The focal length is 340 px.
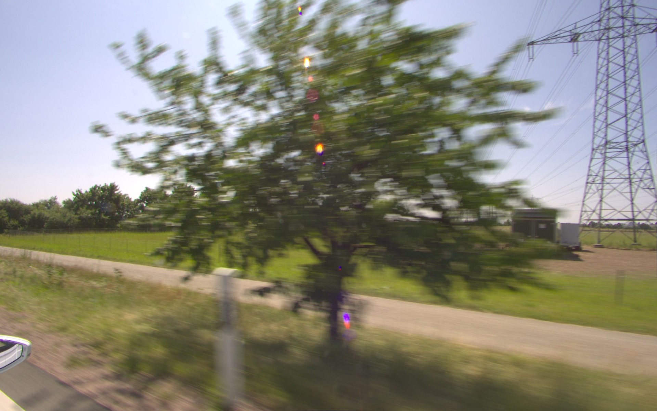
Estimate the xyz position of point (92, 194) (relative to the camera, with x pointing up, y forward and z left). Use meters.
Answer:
(2.59, 52.34, 36.84)

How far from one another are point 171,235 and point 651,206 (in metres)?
45.4

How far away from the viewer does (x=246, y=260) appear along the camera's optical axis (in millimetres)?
6184

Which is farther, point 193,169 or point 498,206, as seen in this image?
point 498,206

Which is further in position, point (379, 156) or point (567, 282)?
point (567, 282)

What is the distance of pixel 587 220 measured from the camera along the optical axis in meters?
38.4

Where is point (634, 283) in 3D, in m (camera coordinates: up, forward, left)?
(-2.92, 14.29, -13.01)

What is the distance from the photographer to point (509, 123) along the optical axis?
5.05 meters

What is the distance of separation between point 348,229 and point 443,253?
49.7 inches

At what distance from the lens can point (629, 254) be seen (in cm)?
2856

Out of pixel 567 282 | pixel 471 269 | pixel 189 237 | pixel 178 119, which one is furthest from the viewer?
pixel 567 282

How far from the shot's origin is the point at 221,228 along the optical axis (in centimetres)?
508

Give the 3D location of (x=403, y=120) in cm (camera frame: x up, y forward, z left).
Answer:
(93, 352, -78)

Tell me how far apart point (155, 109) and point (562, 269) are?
21389 millimetres

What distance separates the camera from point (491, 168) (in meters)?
4.11

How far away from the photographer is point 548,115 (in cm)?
497

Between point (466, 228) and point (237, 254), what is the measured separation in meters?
4.29

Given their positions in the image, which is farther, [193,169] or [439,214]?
[439,214]

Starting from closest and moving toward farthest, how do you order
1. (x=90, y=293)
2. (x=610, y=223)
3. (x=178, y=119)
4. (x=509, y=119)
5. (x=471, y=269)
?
(x=471, y=269) → (x=178, y=119) → (x=509, y=119) → (x=90, y=293) → (x=610, y=223)

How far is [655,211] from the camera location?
3476cm

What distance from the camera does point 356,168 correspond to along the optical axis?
457 centimetres

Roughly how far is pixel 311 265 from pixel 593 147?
155ft

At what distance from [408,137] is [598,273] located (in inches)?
738
